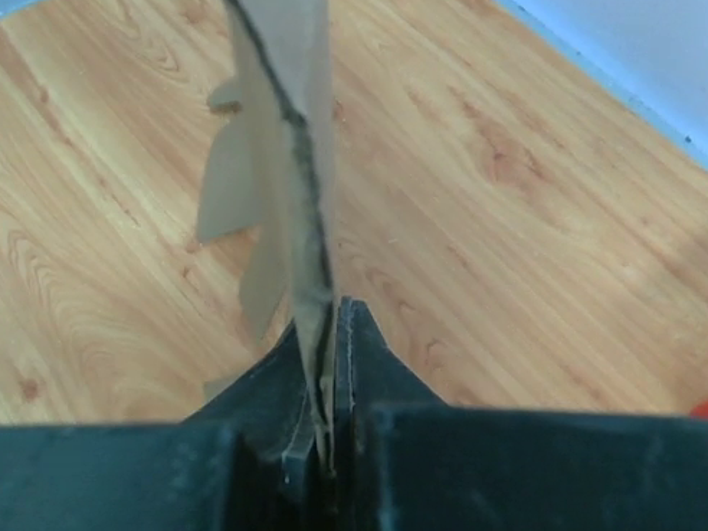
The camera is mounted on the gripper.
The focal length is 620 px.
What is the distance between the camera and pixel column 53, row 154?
Around 52.4 centimetres
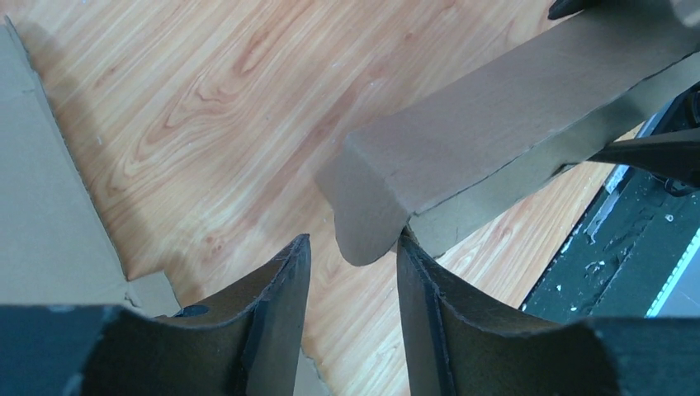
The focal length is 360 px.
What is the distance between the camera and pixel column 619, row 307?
Around 37.0 centimetres
